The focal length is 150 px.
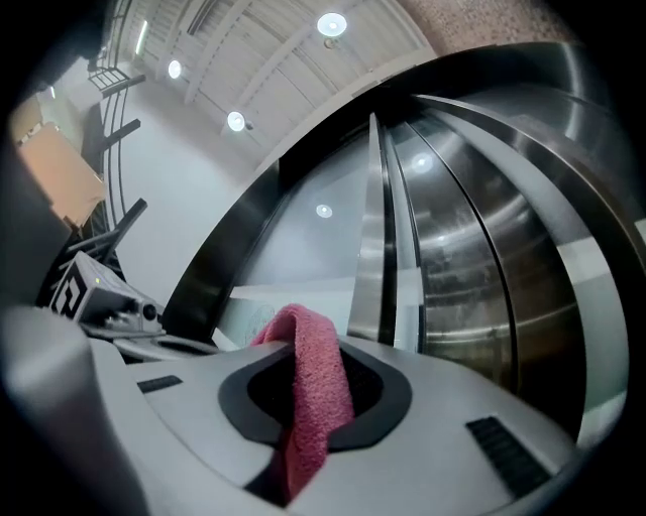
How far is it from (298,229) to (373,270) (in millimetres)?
446

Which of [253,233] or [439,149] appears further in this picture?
[253,233]

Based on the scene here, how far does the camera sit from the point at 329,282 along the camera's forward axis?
288 mm

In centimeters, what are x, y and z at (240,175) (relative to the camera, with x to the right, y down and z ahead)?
(-247.5, -247.6, 395.6)

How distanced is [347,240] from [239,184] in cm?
484.0

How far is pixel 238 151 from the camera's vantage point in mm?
3879

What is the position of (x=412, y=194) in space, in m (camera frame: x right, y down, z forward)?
(0.168, -0.119, 0.249)

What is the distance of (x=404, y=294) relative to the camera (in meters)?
0.18

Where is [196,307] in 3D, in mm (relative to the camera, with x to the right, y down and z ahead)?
(-586, 233, 568)

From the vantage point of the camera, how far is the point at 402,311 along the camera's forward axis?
168 millimetres

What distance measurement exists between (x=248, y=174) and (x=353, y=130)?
4522 millimetres

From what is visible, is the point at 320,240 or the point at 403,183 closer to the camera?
the point at 403,183

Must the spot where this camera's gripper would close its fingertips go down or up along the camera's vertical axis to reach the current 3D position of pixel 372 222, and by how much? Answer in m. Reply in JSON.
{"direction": "up", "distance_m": 0.091}

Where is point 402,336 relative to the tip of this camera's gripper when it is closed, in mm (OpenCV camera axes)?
(98, 37, 45)

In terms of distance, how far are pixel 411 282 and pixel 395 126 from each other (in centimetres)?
73.0

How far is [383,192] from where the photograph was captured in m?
0.17

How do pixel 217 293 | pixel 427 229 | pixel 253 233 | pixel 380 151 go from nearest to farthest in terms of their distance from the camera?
pixel 427 229
pixel 380 151
pixel 217 293
pixel 253 233

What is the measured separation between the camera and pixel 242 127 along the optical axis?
9.272 ft

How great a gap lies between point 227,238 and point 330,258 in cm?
68.6

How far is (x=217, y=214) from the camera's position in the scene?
10.957 feet

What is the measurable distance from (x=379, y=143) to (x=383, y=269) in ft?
0.99

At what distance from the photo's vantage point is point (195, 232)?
9.503ft

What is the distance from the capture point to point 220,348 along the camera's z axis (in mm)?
431

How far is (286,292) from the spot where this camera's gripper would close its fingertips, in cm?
27.4

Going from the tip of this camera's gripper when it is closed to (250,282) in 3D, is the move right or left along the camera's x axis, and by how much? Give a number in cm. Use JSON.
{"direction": "left", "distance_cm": 26.8}

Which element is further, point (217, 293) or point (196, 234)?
point (196, 234)

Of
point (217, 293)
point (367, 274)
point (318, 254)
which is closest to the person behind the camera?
point (367, 274)
